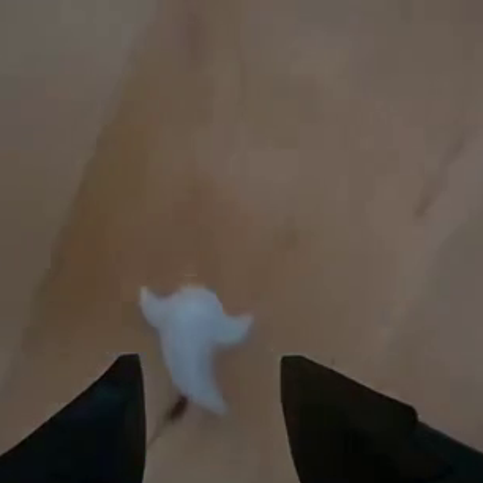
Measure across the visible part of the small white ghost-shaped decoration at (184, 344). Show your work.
Actual size ≈ 2.6 cm
Edge pixels: (173, 383), (202, 287)
Size in pixels = √((202 - 173)² + (383 - 287)²) = 100 px
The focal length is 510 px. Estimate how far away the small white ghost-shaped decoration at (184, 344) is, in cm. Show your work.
Depth = focal length × actual size / size in pixels = 510 × 2.6 / 100 = 13.3 cm
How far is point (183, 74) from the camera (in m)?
0.112
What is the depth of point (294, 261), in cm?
13.0
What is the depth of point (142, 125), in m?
0.114
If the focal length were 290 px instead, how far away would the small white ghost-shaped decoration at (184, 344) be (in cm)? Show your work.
Depth = focal length × actual size / size in pixels = 290 × 2.6 / 100 = 7.5 cm
